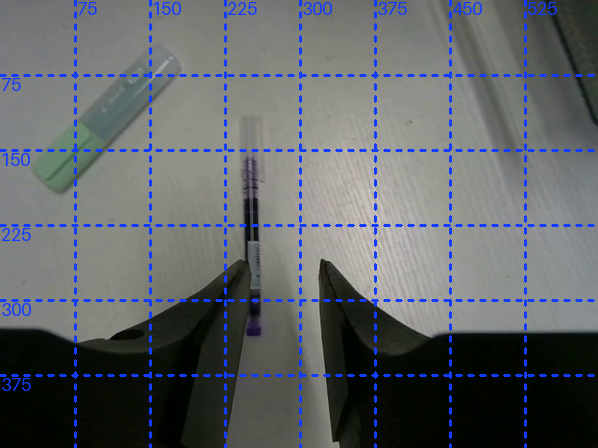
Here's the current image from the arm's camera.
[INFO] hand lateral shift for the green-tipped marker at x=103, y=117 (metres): left 0.120
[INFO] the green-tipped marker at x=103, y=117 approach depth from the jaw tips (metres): 0.121
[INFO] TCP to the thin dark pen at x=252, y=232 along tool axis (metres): 0.064
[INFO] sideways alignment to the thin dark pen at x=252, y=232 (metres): left 0.024
